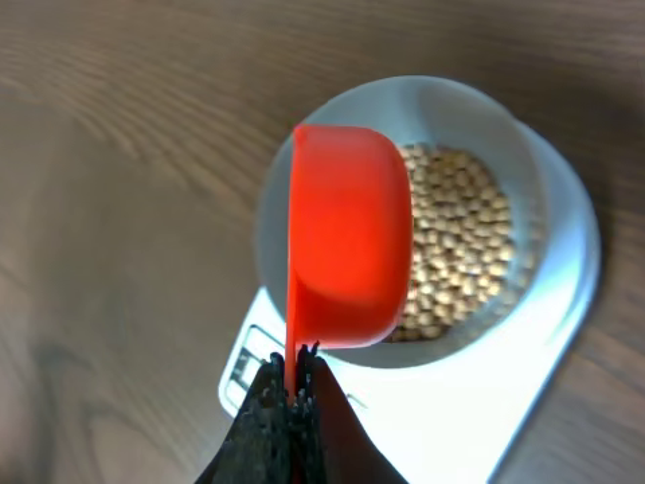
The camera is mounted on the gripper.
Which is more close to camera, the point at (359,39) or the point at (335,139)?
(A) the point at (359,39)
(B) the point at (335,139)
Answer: B
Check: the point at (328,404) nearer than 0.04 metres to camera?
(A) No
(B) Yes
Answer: A
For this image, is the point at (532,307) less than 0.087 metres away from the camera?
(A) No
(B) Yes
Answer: A
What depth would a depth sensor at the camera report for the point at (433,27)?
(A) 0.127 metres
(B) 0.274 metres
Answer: B
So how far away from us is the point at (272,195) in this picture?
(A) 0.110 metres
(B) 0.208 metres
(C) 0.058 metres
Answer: B
